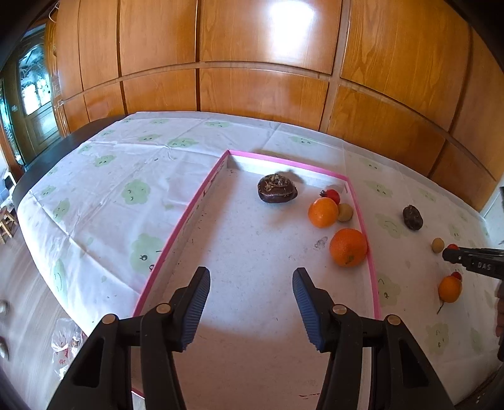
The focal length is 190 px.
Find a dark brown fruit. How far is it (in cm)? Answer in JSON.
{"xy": [275, 188], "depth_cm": 22.6}
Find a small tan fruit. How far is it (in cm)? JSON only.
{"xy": [345, 209], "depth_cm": 21.9}
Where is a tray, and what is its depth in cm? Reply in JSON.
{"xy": [251, 355], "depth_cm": 12.4}
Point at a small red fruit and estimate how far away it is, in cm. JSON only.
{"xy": [331, 194], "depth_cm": 23.3}
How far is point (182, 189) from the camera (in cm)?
25.3
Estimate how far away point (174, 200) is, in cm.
23.7
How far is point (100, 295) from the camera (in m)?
0.14
